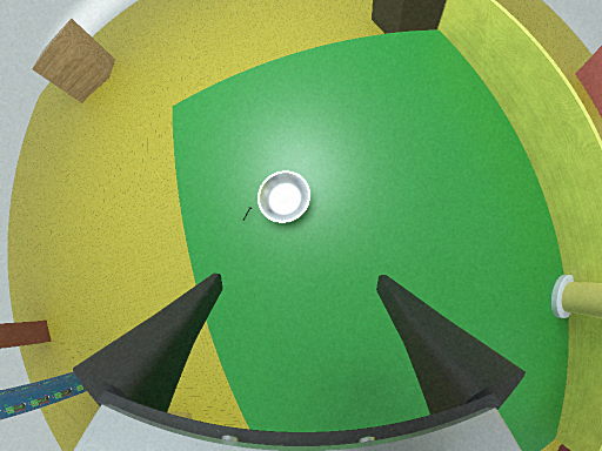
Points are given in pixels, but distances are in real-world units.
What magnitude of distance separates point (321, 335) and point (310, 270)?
10.2 centimetres

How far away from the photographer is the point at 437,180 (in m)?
0.347

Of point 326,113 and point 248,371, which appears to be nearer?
point 248,371

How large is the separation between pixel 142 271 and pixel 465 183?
1.395 m

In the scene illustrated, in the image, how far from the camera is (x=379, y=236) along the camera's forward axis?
34.9 centimetres

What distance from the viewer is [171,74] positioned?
1.307m

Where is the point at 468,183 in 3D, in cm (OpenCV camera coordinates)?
(28.7, -7.2, 33.7)

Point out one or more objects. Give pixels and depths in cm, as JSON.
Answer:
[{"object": "bowl", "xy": [283, 196], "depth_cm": 37.7}]

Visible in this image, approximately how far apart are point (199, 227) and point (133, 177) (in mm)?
1197

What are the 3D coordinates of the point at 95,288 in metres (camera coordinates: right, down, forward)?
(-1.352, 0.414, 1.134)

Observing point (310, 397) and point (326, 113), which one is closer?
point (310, 397)

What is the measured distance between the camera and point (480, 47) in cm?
31.5

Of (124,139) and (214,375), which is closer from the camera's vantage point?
(214,375)

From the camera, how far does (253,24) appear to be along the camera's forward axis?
127.6 centimetres

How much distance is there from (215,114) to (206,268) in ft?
0.996

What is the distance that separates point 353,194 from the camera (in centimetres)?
36.5

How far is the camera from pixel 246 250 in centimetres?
37.6

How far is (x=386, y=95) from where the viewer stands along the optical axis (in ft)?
1.259
